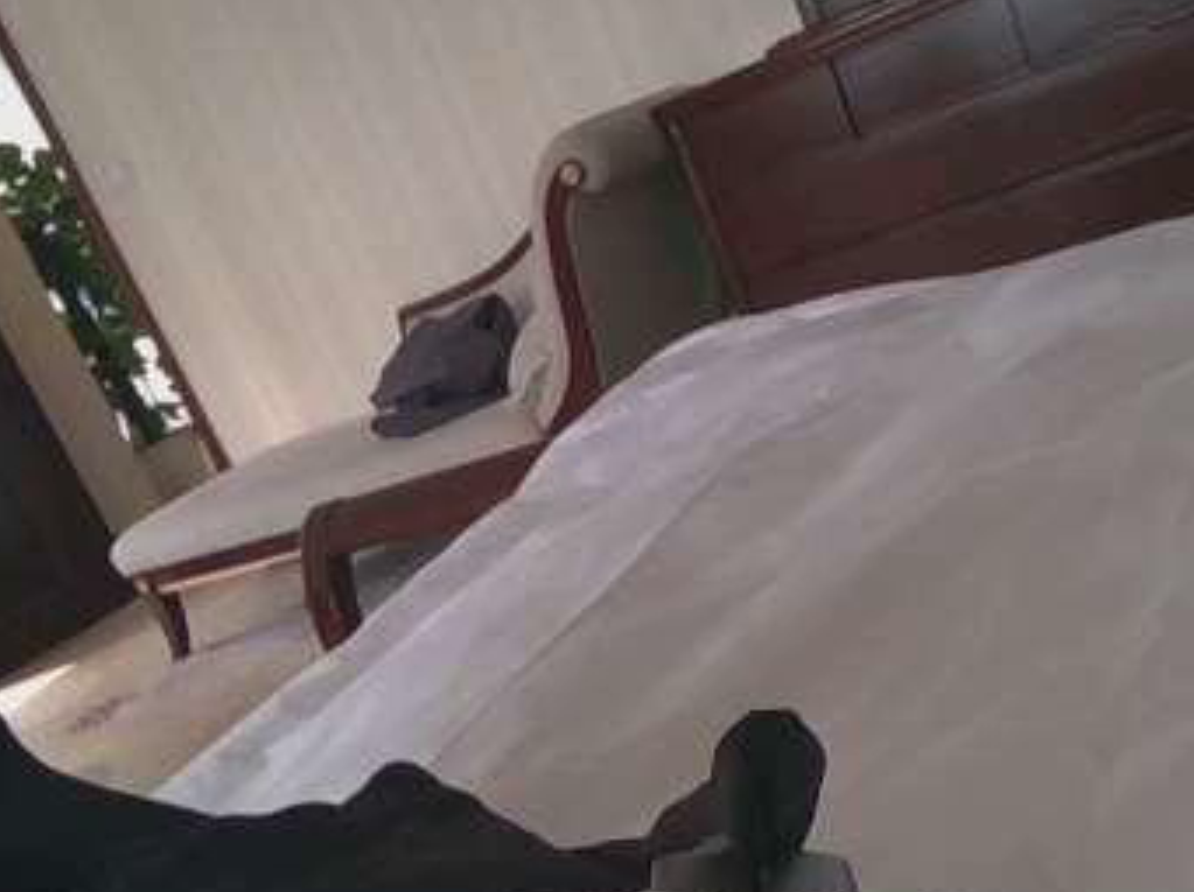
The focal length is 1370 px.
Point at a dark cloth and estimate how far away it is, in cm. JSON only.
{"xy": [449, 369], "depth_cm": 326.4}
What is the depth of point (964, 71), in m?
2.603
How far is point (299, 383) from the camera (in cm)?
423.7
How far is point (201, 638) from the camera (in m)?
3.948
